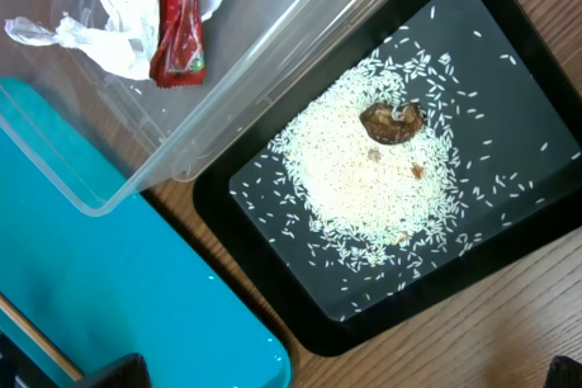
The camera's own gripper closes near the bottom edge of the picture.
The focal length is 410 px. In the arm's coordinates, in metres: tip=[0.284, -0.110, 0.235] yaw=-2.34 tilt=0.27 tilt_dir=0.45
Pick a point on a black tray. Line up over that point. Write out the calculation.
Black tray: pixel (578, 190)
Going straight down, the gripper lands at: (426, 171)
Gap right in the image ≈ 0.107 m
Gap up in the image ≈ -0.007 m
Image right, in the arm's axes = (cos(yaw), sin(yaw)) = (cos(-2.34), sin(-2.34)) = (-0.696, -0.718)
Image up, in the arm's axes = (-sin(yaw), cos(yaw)) = (0.718, -0.696)
Move = gap right × image right + gap up × image up = 0.107 × (-0.696, -0.718) + (-0.007) × (0.718, -0.696) = (-0.079, -0.072) m
Goal = tip + move = (0.284, -0.110) + (-0.079, -0.072) = (0.205, -0.182) m
Length of the move = √((-0.079)² + (-0.072)²) = 0.107 m
Lined up before moving (within 0.02 m)? 0.107 ≥ 0.02, so no
